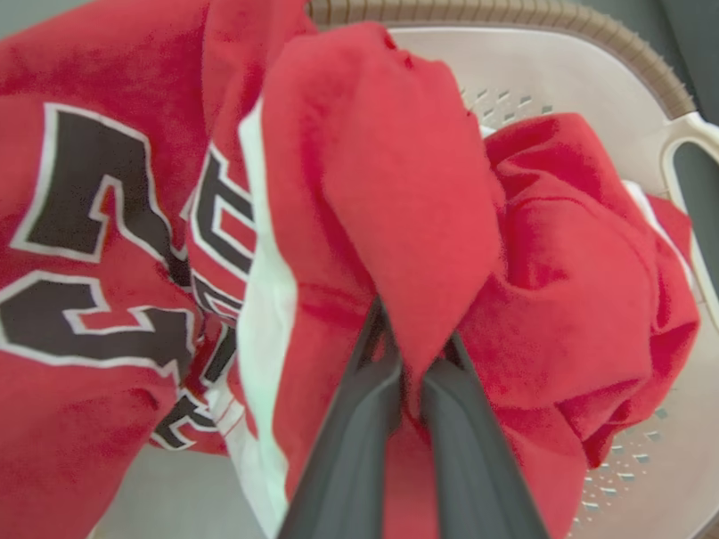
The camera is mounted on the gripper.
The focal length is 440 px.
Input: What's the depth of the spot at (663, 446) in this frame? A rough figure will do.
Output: 19 centimetres.
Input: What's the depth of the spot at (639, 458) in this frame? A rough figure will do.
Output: 19 centimetres.
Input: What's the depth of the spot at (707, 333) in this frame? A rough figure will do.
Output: 18 centimetres.
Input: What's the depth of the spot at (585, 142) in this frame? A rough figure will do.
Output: 15 centimetres.
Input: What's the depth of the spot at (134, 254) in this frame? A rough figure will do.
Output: 16 centimetres.
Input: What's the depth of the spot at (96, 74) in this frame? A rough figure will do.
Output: 13 centimetres.
